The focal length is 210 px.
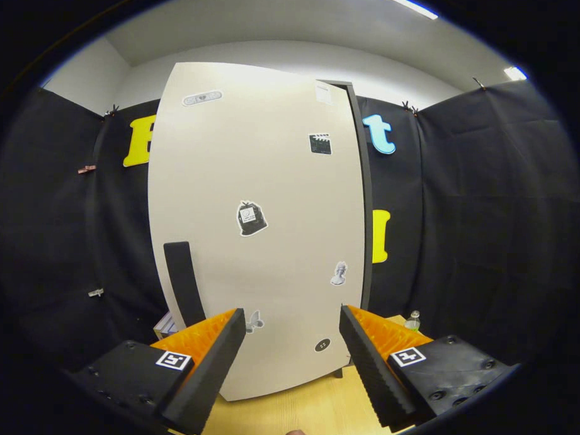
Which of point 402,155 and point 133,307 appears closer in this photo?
point 133,307

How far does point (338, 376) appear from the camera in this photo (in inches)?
18.29

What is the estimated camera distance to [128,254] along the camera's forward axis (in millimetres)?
660

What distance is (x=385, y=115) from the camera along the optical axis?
3.222 ft

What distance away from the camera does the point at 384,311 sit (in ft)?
3.41

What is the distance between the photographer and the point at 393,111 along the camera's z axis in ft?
3.26

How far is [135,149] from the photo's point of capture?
65.5cm

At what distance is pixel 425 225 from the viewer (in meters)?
1.03

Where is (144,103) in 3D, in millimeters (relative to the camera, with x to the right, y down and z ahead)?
(-681, -628, 638)

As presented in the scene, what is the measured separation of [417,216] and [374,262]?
40.9 centimetres

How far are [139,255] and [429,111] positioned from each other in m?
1.78

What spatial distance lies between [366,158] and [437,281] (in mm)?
1042

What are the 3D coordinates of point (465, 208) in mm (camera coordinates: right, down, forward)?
(901, -66, 776)

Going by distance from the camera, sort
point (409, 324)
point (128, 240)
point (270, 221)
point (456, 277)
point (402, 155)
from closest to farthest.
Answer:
1. point (270, 221)
2. point (409, 324)
3. point (128, 240)
4. point (456, 277)
5. point (402, 155)

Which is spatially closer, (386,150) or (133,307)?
(133,307)

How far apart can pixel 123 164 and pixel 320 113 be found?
2.746 ft

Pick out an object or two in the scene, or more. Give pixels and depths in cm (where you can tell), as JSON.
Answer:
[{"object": "dark upright handle", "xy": [184, 282]}, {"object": "shoe cabinet", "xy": [260, 231]}, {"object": "small bottle", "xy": [413, 319], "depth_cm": 54.4}, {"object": "pale wooden floor", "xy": [316, 410]}]

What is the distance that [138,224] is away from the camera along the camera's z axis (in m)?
0.68
